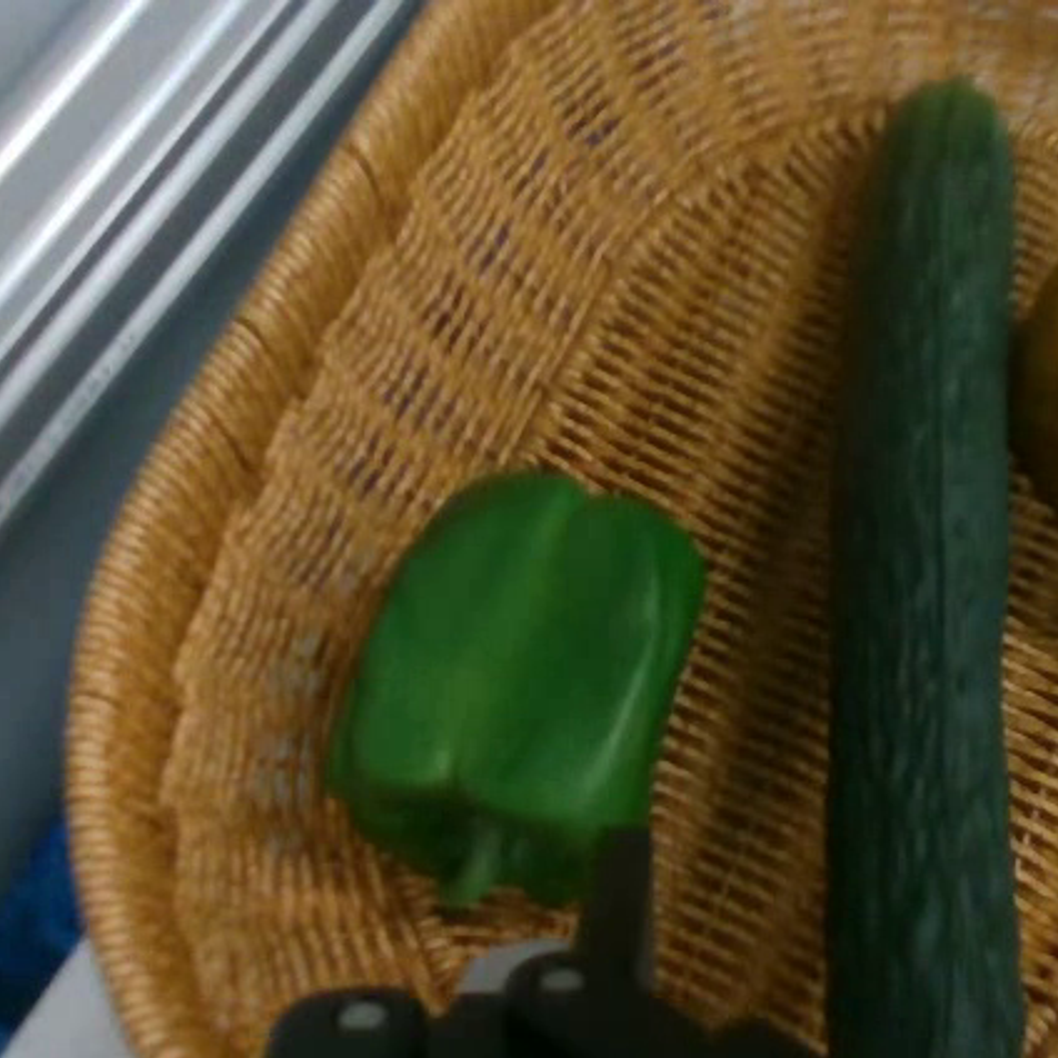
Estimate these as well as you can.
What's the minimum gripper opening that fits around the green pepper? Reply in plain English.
roughly 5.8 centimeters
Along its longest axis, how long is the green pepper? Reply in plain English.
About 8.9 centimeters, I think.
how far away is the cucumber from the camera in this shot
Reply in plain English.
26.5 centimeters from the camera.
